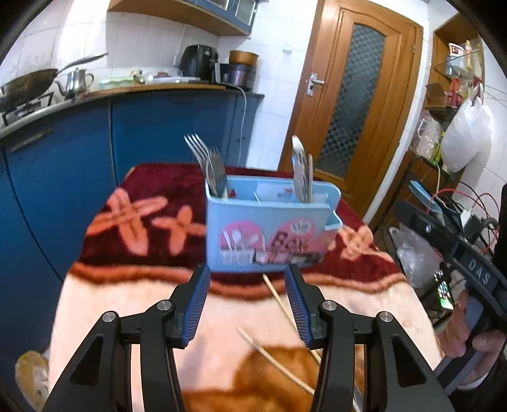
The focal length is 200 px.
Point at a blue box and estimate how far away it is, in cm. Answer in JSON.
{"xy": [252, 235], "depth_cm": 22.3}
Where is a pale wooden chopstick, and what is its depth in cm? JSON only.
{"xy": [243, 333], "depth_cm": 18.6}
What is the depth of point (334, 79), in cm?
101.4
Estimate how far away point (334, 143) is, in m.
1.283
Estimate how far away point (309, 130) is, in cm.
128.8
